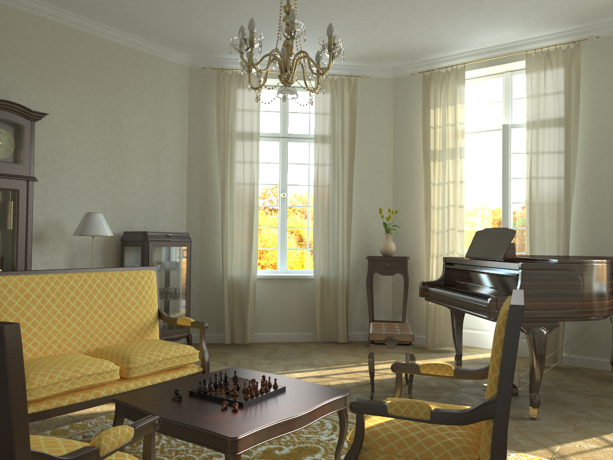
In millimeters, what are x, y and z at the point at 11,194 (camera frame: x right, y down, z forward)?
(-2545, -307, 4573)

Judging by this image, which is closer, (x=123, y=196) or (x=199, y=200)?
(x=123, y=196)

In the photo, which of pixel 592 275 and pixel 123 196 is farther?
pixel 123 196

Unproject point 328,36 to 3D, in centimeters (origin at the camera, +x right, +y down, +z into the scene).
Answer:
(12, -105, 289)

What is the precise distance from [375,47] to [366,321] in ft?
11.3

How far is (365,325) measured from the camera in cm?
699

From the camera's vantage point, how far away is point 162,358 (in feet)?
11.3

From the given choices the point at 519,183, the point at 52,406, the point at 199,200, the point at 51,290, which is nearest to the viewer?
the point at 52,406

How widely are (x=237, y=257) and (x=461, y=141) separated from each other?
10.1 feet

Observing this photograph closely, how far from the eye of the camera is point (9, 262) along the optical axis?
15.0 feet

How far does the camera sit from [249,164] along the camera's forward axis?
21.8ft

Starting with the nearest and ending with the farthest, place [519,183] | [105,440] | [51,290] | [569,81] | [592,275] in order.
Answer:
[105,440] < [51,290] < [592,275] < [569,81] < [519,183]

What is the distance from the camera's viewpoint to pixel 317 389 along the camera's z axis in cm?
287

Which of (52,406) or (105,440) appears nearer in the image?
(105,440)

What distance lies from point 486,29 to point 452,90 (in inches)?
33.5

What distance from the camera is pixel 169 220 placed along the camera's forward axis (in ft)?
21.3

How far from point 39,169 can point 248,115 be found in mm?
2520

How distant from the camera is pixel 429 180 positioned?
6613 mm

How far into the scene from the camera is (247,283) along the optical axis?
6522 mm

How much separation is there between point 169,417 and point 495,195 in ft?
17.3

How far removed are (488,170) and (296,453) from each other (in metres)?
4.63

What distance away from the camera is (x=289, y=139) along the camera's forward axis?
7.21 meters

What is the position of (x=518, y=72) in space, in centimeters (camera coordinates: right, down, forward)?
(256, -190, 641)
